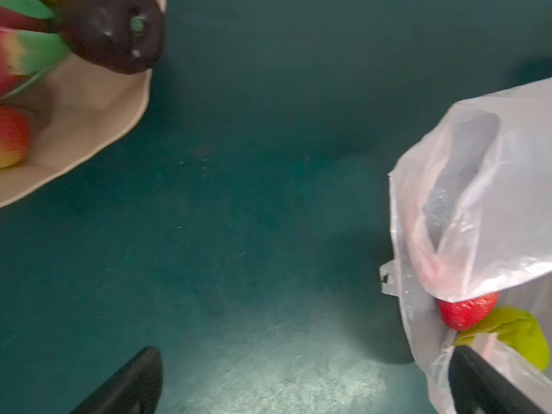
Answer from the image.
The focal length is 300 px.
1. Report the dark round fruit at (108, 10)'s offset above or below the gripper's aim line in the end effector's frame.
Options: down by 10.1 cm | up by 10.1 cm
up by 10.1 cm
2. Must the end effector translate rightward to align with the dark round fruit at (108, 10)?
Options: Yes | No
No
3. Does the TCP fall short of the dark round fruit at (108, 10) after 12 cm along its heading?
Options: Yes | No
Yes
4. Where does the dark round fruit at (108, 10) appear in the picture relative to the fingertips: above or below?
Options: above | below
above
